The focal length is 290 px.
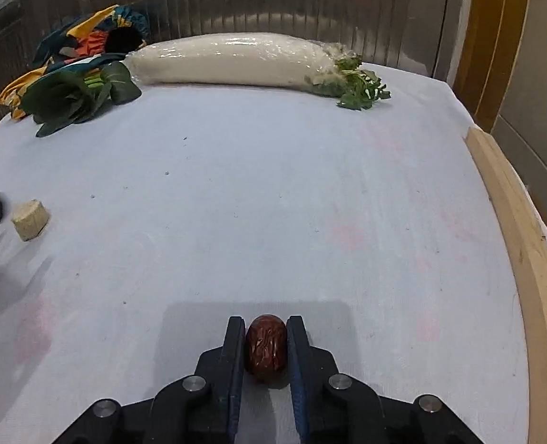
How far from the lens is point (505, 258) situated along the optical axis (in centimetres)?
15.9

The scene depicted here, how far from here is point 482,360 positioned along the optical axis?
4.40 inches

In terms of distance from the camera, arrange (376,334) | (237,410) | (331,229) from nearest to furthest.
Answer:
(237,410)
(376,334)
(331,229)

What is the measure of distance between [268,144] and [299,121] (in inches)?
2.04

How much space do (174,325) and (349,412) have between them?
0.094 meters

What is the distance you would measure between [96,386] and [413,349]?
0.152 m

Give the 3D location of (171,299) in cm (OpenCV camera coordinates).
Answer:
(-5.1, 3.8, 13.7)

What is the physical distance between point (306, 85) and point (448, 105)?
0.703ft

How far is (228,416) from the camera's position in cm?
6.6

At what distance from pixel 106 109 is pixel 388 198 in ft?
1.122

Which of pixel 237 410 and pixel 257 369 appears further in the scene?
pixel 257 369

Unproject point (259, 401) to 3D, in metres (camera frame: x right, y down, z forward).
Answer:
(-0.005, 0.073, 0.104)

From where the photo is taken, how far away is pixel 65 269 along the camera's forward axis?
0.482 feet

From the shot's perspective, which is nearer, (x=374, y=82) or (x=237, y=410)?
(x=237, y=410)

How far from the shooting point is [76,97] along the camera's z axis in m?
0.301

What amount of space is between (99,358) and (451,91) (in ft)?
1.791

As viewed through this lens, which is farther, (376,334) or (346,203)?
(346,203)

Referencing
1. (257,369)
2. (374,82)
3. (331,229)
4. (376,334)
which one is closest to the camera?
(257,369)

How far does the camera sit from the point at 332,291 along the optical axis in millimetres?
143

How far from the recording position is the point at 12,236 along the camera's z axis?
16.6 cm

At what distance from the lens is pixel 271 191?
0.643ft

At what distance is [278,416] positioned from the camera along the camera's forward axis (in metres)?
0.100

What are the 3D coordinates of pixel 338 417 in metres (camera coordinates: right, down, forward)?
(0.018, 0.051, 0.064)
